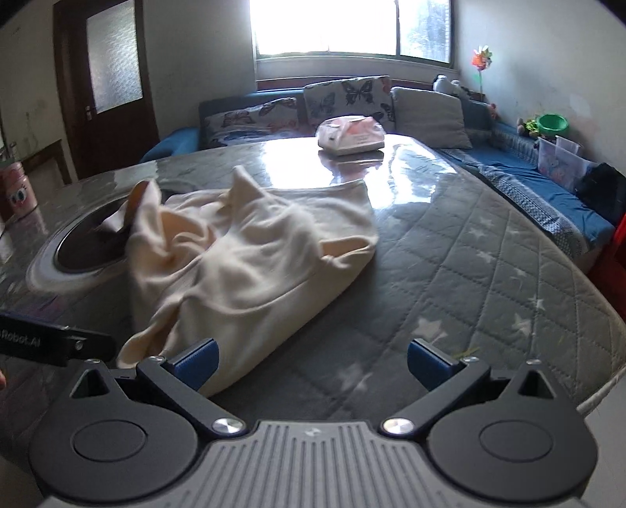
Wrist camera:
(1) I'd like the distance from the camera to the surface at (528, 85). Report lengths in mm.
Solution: 1473
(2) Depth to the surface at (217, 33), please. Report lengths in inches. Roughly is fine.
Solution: 62
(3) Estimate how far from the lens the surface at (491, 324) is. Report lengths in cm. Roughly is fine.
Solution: 23
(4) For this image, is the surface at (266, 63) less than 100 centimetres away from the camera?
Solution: No
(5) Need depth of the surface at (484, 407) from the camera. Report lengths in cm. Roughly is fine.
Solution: 5
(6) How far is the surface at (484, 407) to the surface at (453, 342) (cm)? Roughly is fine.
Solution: 19
